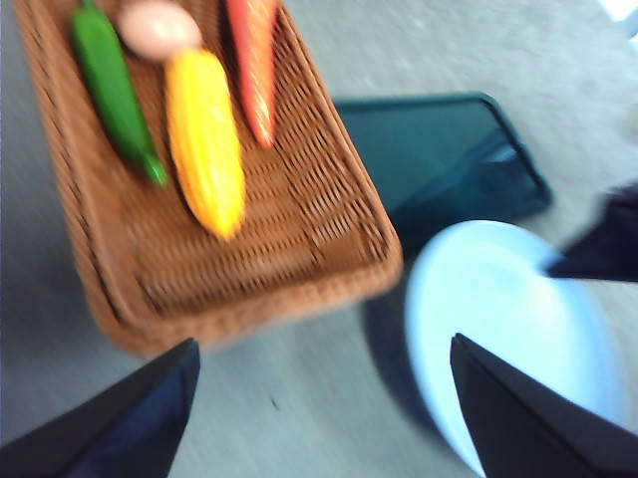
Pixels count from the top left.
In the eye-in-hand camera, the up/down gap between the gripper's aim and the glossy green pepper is 2.3 in up.
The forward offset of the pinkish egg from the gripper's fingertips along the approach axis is 10.5 in.
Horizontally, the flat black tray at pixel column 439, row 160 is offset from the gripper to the right.
